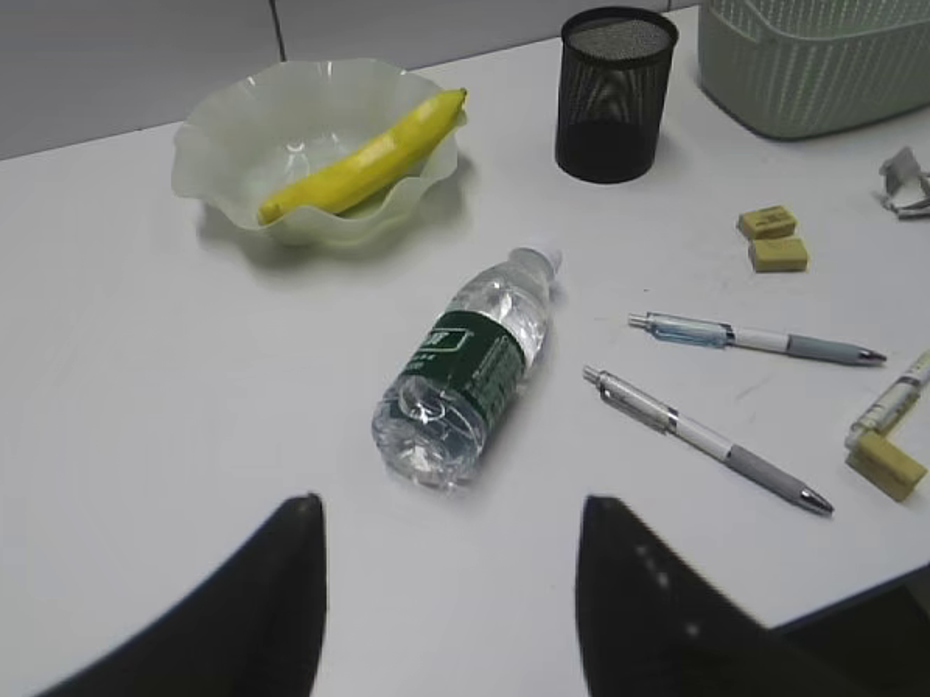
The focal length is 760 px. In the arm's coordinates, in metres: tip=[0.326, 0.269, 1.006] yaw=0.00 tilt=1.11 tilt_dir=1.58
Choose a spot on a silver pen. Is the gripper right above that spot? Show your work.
Silver pen: at (616, 392)
Going straight down, the gripper lands: below the picture
Offset right in the picture ≈ 0.094 m
Offset up in the picture ≈ 0.217 m
Picture right, in the arm's axes = (cos(yaw), sin(yaw)) = (cos(0.00), sin(0.00)) = (1.000, 0.000)
Picture up, in the arm's axes = (-sin(yaw), cos(yaw)) = (0.000, 1.000)
Move = offset right * picture right + offset up * picture up = 0.094 * (1.000, 0.000) + 0.217 * (0.000, 1.000) = (0.094, 0.217) m
New position = tip + move = (0.326, 0.269) + (0.094, 0.217) = (0.420, 0.486) m
Distance to move = sqrt(0.094^2 + 0.217^2) = 0.236 m
Lined up (within 0.02 m)? 0.236 >= 0.02, so no
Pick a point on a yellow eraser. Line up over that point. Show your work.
Yellow eraser: at (879, 462)
Going straight down, the gripper lands: below the picture
Offset right in the picture ≈ 0.214 m
Offset up in the picture ≈ 0.161 m
Picture right, in the arm's axes = (cos(yaw), sin(yaw)) = (cos(0.00), sin(0.00)) = (1.000, 0.000)
Picture up, in the arm's axes = (-sin(yaw), cos(yaw)) = (0.000, 1.000)
Move = offset right * picture right + offset up * picture up = 0.214 * (1.000, 0.000) + 0.161 * (0.000, 1.000) = (0.214, 0.161) m
New position = tip + move = (0.326, 0.269) + (0.214, 0.161) = (0.540, 0.430) m
Distance to move = sqrt(0.214^2 + 0.161^2) = 0.268 m
Lined up to begin with (within 0.02 m)? 0.268 >= 0.02, so no
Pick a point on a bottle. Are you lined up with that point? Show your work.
Bottle: at (440, 408)
Going straight down, the gripper lands: below the picture
Offset right in the picture ≈ -0.005 m
Offset up in the picture ≈ 0.174 m
Picture right, in the arm's axes = (cos(yaw), sin(yaw)) = (cos(0.00), sin(0.00)) = (1.000, 0.000)
Picture up, in the arm's axes = (-sin(yaw), cos(yaw)) = (0.000, 1.000)
Move = offset right * picture right + offset up * picture up = -0.005 * (1.000, 0.000) + 0.174 * (0.000, 1.000) = (-0.005, 0.174) m
New position = tip + move = (0.326, 0.269) + (-0.005, 0.174) = (0.321, 0.443) m
Distance to move = sqrt((-0.005)^2 + 0.174^2) = 0.174 m
Lined up (within 0.02 m)? 0.174 >= 0.02, so no
